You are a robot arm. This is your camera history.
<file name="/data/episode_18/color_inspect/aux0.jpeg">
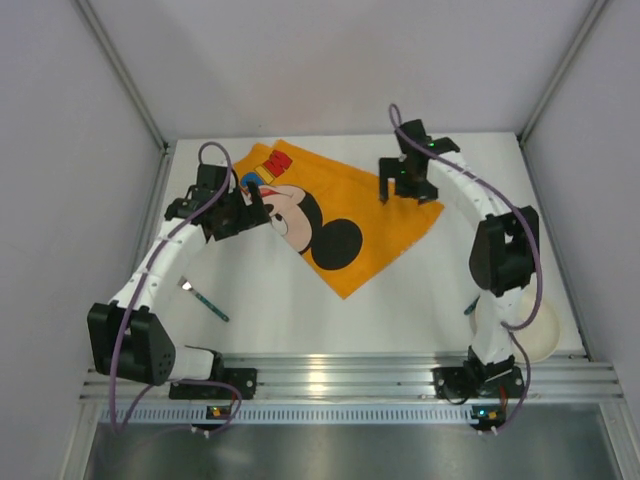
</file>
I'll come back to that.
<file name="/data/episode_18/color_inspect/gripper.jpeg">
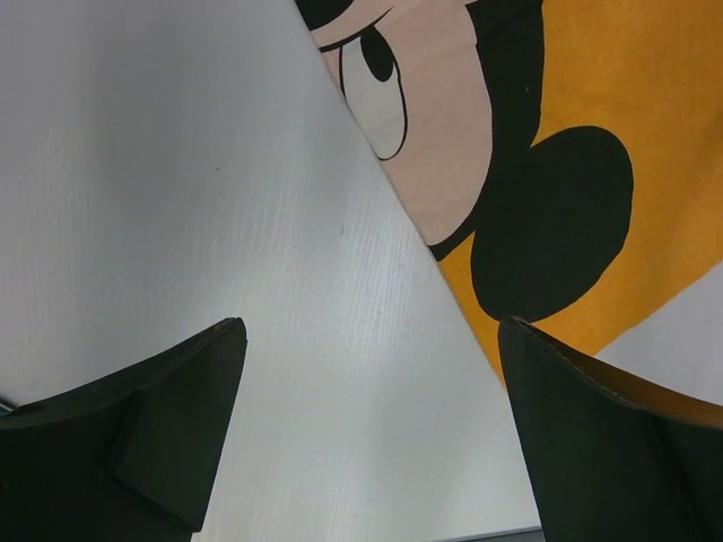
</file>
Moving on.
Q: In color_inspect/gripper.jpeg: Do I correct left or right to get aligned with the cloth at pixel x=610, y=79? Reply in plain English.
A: Compared with the jaws, the cloth at pixel x=610, y=79 is off to the right.
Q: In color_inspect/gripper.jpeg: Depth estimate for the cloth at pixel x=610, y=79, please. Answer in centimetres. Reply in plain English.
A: The depth of the cloth at pixel x=610, y=79 is 32.4 cm.
